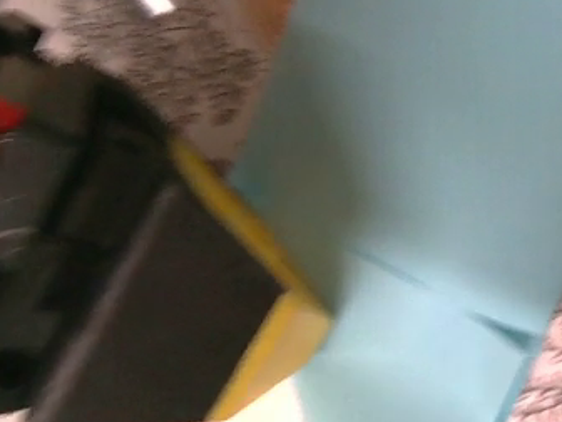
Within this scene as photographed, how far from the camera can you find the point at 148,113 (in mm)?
152

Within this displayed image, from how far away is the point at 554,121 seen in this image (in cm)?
14.7

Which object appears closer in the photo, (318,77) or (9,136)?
(9,136)

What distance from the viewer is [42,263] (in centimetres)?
13.0

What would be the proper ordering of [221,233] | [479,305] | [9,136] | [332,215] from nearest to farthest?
[9,136] → [221,233] → [479,305] → [332,215]

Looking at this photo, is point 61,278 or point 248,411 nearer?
point 61,278

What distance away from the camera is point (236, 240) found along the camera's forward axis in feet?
0.43

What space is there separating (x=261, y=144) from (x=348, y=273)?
0.04 metres

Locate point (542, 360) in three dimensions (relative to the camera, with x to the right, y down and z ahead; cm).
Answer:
(6.2, 3.6, 14.6)

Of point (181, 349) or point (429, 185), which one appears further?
point (429, 185)

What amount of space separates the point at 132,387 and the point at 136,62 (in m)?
0.11

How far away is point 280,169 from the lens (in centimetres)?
18.6

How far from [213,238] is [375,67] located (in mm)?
71

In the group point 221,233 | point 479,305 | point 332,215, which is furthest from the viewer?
point 332,215

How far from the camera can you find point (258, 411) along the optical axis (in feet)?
0.62

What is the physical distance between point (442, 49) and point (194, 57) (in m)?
0.08

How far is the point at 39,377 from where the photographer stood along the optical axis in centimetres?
13.7

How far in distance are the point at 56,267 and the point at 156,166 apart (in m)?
0.03

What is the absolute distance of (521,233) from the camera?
0.493 feet

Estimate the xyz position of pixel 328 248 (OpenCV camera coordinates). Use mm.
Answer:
(13, 10, 177)

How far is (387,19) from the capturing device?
0.559 ft

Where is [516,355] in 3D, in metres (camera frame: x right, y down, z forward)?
(0.056, 0.035, 0.150)
